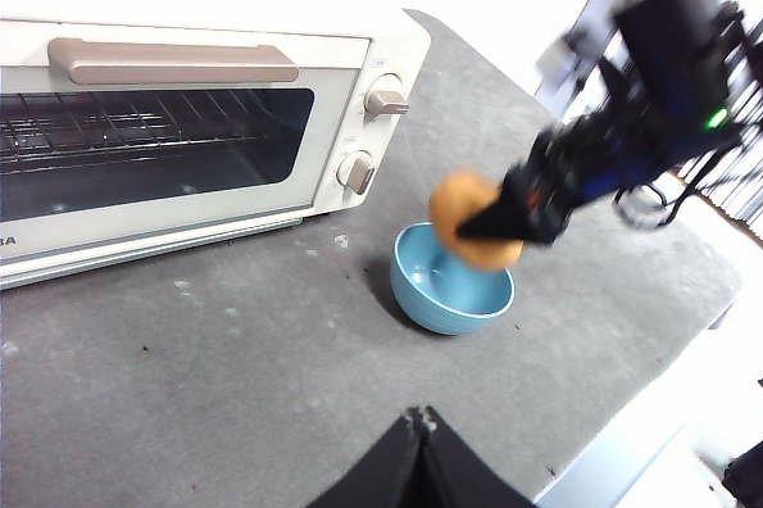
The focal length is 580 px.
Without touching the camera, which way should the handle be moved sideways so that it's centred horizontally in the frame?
right

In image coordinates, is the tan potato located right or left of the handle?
right

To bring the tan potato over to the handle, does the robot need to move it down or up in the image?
up

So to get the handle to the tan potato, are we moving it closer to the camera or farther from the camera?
farther

